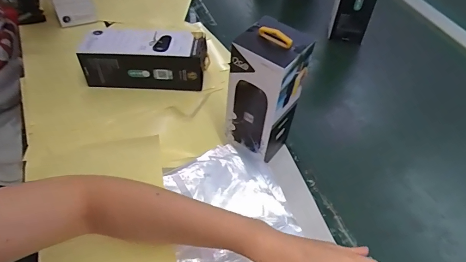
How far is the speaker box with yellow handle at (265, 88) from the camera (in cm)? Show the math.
Endpoints: (280, 22), (244, 145)
Actual size ≈ 17.5 cm
Size in the image = √((280 − 244)² + (145 − 22)²) = 128 px
Focal length ≈ 350 px
Distance = focal length × actual size ÷ size in the image = 350 × 17.5 ÷ 128 = 47.9 cm
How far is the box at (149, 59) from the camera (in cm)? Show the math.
Endpoints: (76, 55), (206, 61)
Actual size ≈ 22.4 cm
Size in the image = √((206 − 76)² + (61 − 55)²) = 130 px
Distance = focal length × actual size ÷ size in the image = 350 × 22.4 ÷ 130 = 60.3 cm
